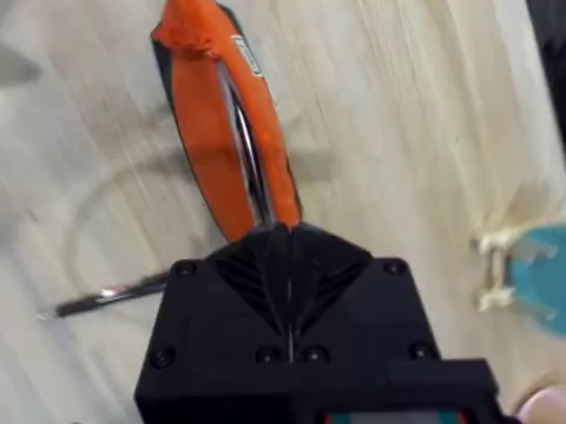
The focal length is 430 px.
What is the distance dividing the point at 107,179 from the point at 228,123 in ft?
0.464

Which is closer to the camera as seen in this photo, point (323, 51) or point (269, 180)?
point (269, 180)

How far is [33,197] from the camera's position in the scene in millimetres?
372

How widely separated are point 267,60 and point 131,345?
0.298 meters

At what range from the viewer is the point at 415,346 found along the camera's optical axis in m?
0.115

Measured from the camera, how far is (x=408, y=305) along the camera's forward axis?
130mm

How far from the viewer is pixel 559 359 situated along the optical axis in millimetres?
542

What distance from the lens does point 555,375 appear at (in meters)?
0.545

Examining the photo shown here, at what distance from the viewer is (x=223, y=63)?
299 mm

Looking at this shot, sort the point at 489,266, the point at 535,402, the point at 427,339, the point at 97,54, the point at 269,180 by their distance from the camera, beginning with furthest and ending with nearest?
1. the point at 535,402
2. the point at 489,266
3. the point at 97,54
4. the point at 269,180
5. the point at 427,339

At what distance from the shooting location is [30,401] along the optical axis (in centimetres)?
40.0

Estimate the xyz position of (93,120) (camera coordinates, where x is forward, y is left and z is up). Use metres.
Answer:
(0.373, 0.164, 0.079)

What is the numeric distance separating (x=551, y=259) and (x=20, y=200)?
0.505m

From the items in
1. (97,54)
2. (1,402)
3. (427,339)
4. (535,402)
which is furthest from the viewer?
(535,402)

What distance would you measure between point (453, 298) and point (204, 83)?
1.186 ft

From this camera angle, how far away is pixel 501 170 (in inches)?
18.70

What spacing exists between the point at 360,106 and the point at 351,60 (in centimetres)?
4.5

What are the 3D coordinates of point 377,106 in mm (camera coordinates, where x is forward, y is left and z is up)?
(430, -95, 106)

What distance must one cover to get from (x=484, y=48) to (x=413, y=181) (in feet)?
0.515

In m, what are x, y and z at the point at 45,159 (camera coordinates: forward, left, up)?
(0.370, 0.203, 0.045)

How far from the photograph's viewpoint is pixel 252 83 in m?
0.307

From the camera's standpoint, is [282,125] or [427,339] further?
[282,125]

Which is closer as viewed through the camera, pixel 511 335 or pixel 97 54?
pixel 97 54
